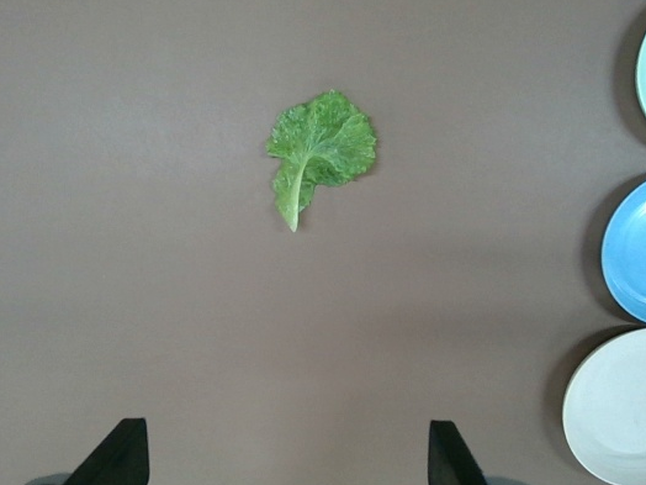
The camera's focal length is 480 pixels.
Looking through the camera, the spot at column 10, row 124 is about 0.607 m away.
The distance between the lens and the spot at column 179, row 25 is 0.588 m.
The camera is separated from the spot at column 406, row 147 by 0.600 m.
